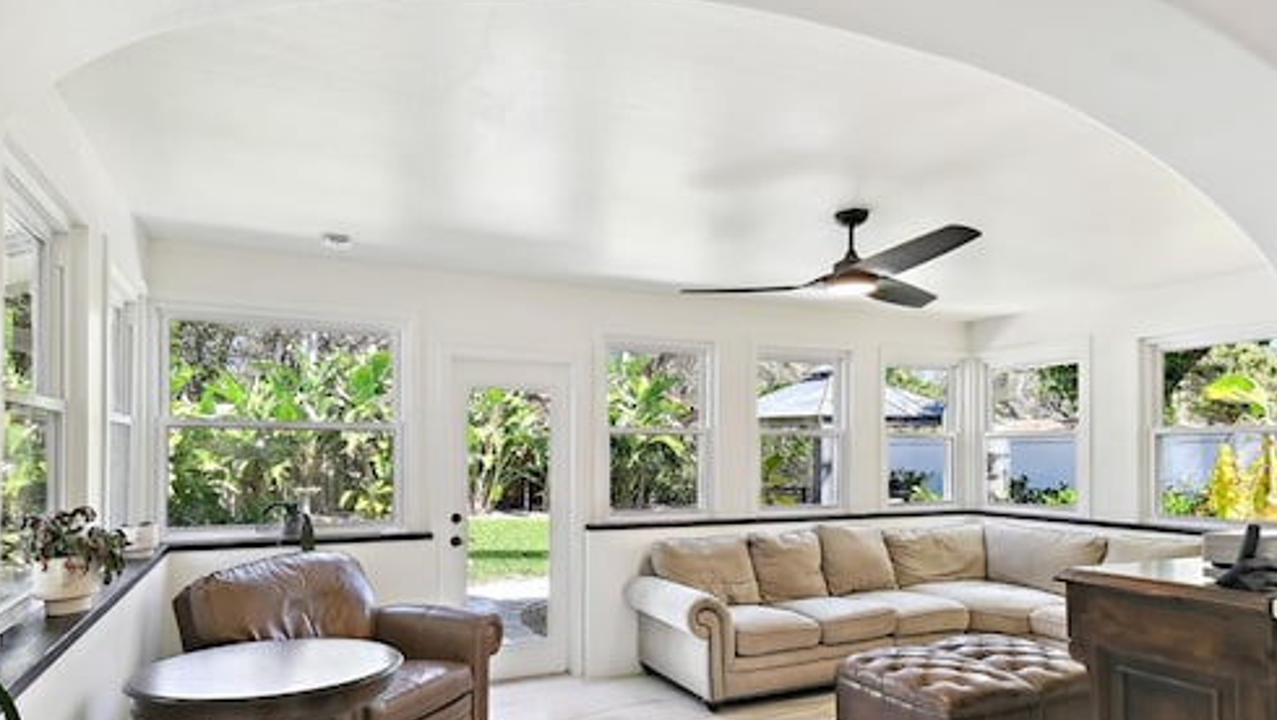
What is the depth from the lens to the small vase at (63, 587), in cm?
210.4
